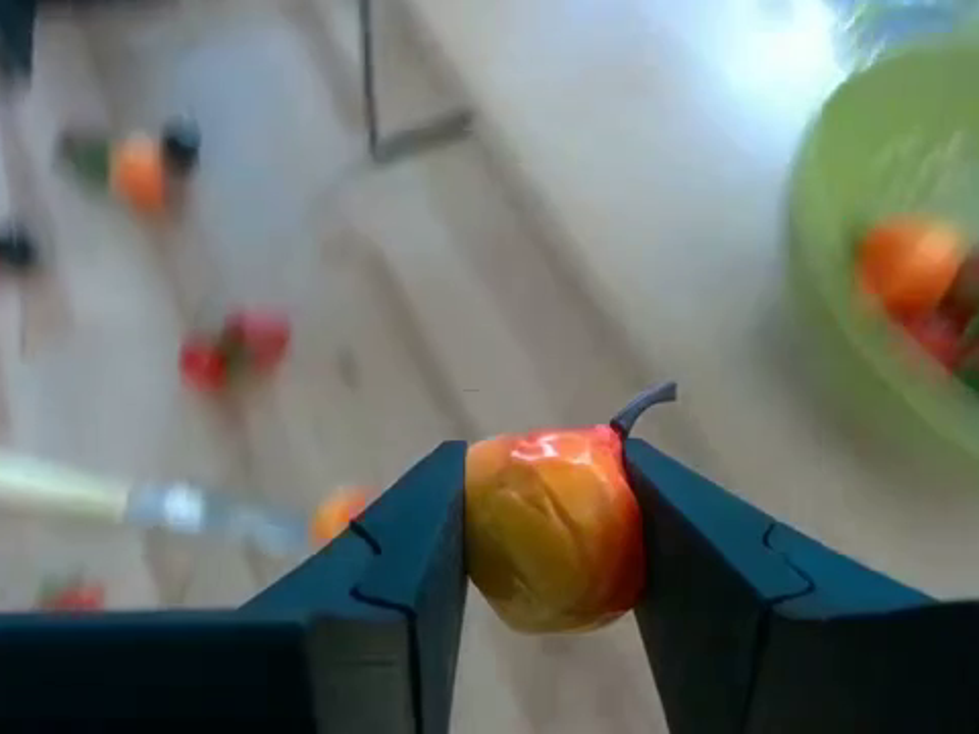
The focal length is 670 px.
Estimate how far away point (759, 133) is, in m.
0.277
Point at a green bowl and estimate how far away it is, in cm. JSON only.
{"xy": [975, 245], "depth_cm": 23.0}
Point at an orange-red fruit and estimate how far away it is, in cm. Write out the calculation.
Position in the image: (547, 529)
Endpoints: (571, 429), (571, 631)
Span in the image = 631 - 429 = 202 px
True span ≈ 2.7 cm
Depth = focal length · true span / span in the image = 670 · 2.7 / 202 = 9.0 cm
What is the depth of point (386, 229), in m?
0.421
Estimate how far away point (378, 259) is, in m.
0.410
